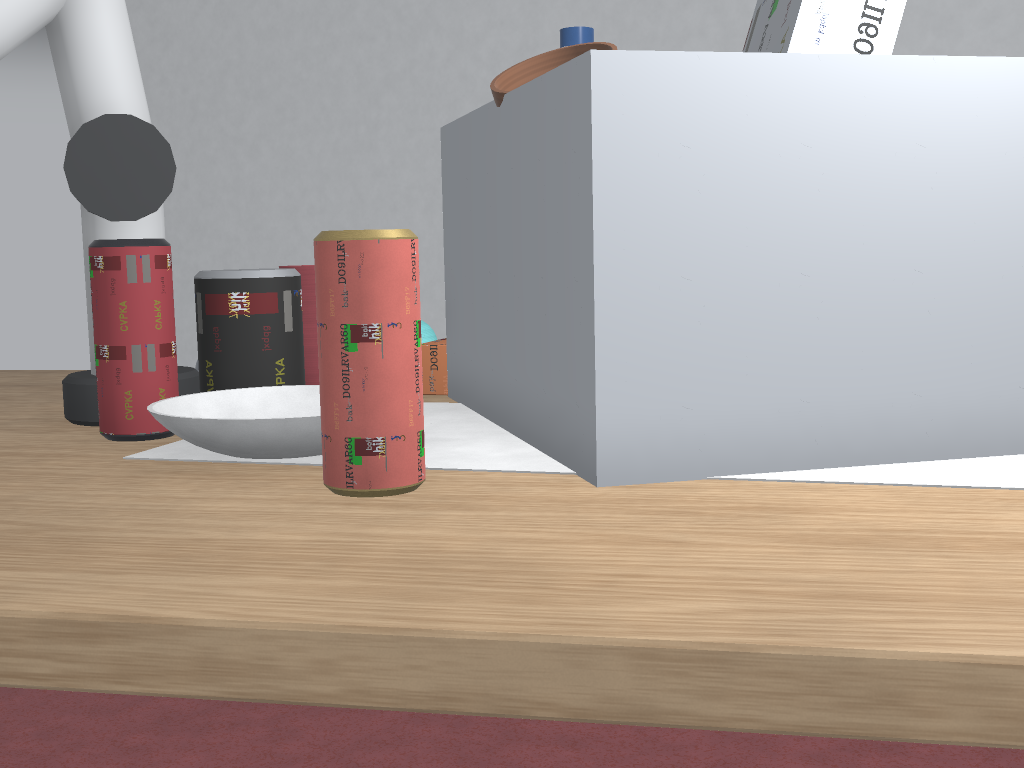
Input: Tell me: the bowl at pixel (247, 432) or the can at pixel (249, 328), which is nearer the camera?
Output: The bowl
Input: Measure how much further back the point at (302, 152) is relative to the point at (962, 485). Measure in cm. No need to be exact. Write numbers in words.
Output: Four hundred ninety-five centimetres
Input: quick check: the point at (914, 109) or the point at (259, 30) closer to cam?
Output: The point at (914, 109)
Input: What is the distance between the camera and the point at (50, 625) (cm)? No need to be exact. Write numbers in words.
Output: Forty-three centimetres
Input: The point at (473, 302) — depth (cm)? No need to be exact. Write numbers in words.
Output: Ninety centimetres
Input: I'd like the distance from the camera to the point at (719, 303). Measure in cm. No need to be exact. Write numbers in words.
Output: Sixty-three centimetres
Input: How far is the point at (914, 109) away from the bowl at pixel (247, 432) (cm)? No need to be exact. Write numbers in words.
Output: Forty centimetres
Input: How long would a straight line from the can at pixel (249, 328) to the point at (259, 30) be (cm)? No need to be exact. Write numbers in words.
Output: Five hundred thirteen centimetres
